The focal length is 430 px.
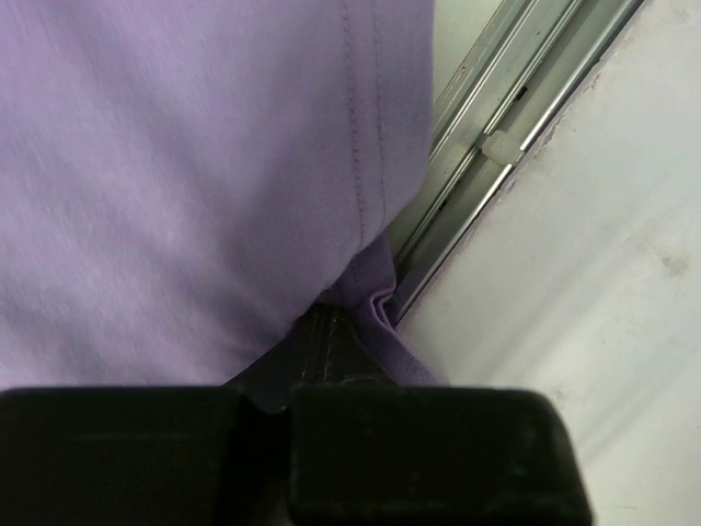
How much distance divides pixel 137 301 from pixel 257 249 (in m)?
0.03

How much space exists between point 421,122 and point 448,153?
1.7cm

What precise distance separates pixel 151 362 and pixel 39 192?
5.3 centimetres

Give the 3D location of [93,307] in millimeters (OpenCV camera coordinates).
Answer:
(-64, 10, 110)

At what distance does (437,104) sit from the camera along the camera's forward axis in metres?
0.11

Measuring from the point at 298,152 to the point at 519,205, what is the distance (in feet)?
0.21

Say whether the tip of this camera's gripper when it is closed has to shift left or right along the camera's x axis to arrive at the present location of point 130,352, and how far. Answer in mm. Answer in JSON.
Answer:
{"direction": "left", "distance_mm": 53}

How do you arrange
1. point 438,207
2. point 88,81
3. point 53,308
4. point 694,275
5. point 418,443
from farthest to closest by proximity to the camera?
1. point 694,275
2. point 438,207
3. point 53,308
4. point 88,81
5. point 418,443

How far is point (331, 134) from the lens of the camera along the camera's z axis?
0.341ft

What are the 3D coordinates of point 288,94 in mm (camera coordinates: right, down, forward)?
(-12, -39, 96)

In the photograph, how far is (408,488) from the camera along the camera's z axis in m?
0.03

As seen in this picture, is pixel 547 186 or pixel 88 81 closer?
pixel 88 81

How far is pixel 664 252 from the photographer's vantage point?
0.14 meters

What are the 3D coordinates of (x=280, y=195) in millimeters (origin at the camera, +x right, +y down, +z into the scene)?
(-15, -18, 108)

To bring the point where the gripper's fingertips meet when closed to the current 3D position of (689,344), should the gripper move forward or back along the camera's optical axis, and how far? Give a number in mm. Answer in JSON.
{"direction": "forward", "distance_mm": 24}

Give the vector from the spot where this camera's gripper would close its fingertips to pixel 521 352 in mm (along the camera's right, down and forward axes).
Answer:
(69, 14, 3)

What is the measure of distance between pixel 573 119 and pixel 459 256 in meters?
0.05

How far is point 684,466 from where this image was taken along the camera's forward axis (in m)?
0.22

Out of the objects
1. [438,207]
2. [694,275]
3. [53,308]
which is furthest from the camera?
[694,275]

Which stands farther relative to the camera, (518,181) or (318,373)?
(518,181)

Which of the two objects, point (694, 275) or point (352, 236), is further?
point (694, 275)

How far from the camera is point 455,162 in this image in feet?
0.40

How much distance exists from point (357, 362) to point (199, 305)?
49mm

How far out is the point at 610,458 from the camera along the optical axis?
0.666 feet

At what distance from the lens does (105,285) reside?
0.11 metres

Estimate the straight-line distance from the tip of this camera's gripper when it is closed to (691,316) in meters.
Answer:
0.14

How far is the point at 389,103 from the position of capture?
4.08 inches
